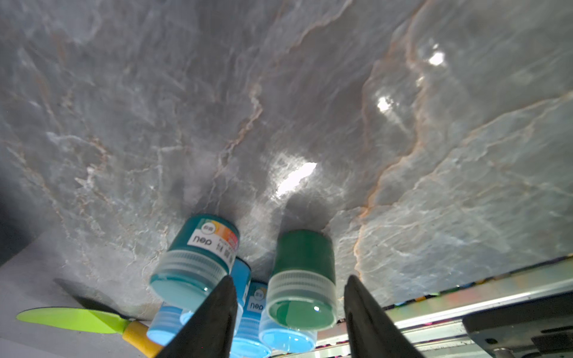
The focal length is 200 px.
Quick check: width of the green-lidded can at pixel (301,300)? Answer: I'd say 1.2 in.
